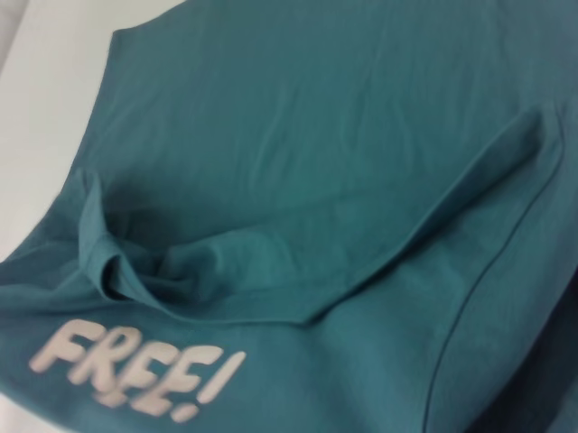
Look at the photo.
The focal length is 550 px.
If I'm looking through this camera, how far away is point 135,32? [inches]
24.8

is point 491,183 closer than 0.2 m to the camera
No.

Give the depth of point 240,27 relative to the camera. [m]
0.506

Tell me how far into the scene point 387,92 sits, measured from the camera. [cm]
37.0

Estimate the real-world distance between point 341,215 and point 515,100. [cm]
12.3

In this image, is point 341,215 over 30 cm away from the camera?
Yes.

